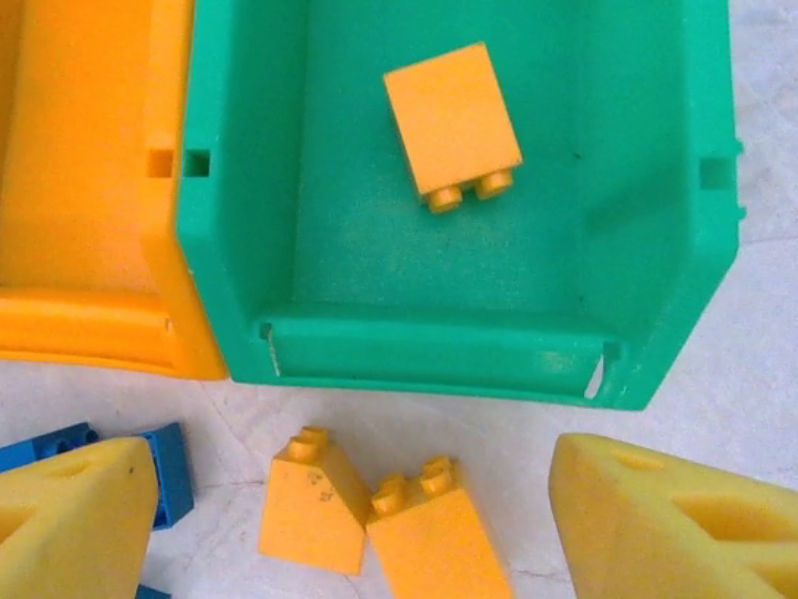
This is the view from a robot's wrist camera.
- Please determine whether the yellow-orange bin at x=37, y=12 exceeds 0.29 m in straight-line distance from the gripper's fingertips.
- nope
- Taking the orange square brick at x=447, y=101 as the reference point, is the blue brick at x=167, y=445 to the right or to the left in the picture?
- left
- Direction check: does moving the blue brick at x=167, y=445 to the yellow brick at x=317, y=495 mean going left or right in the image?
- right
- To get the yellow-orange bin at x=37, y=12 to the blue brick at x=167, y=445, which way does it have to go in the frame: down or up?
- down
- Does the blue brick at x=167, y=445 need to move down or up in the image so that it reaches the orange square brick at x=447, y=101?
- up
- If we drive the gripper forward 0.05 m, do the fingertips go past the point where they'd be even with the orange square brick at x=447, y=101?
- nope
